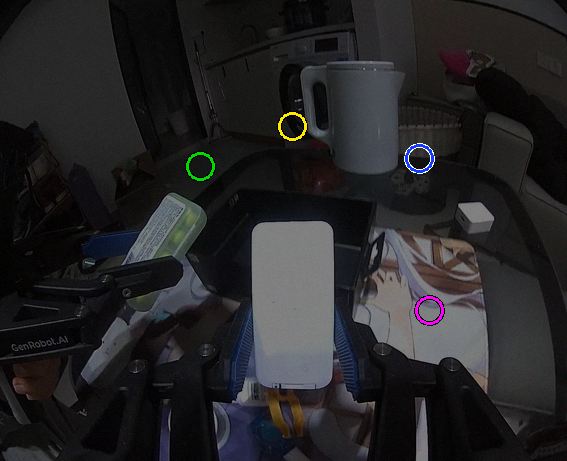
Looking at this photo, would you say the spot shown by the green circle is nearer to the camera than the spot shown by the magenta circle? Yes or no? no
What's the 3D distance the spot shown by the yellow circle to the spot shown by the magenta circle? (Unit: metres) About 1.417m.
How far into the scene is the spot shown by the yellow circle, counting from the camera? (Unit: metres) About 1.406m from the camera.
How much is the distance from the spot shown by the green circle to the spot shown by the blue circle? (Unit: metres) Straight line: 1.790m.
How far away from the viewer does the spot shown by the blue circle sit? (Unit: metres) 0.471m or so.
